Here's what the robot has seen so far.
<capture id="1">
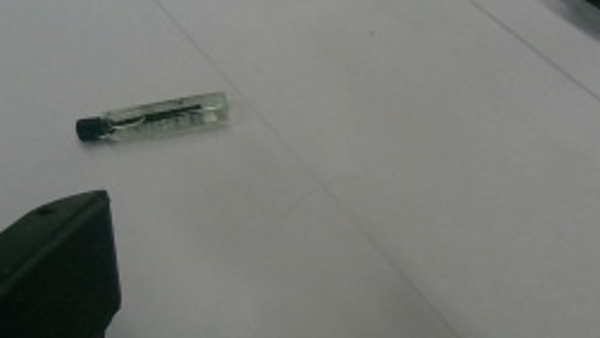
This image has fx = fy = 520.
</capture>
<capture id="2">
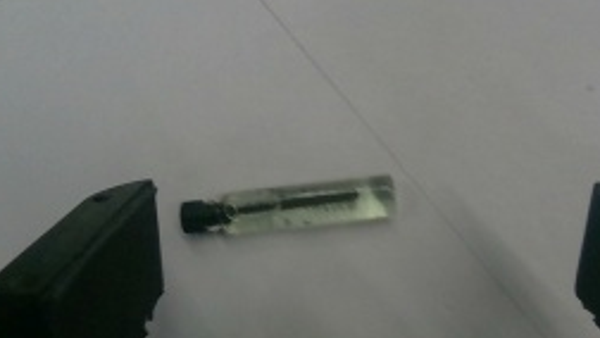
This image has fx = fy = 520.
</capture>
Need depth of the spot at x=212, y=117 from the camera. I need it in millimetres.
145 millimeters

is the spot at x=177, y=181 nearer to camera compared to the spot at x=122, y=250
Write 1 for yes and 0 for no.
0

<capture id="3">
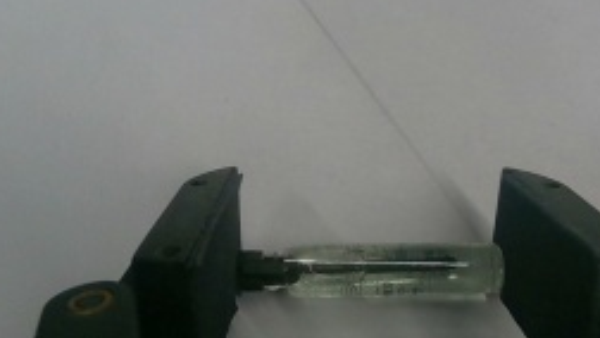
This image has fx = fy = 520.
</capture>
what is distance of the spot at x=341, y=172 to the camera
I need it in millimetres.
118 millimeters

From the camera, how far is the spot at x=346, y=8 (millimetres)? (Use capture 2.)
154 millimeters

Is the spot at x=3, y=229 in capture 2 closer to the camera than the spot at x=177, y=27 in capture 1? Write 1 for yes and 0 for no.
1

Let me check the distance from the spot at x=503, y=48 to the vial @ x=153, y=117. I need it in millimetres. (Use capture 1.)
127 millimeters

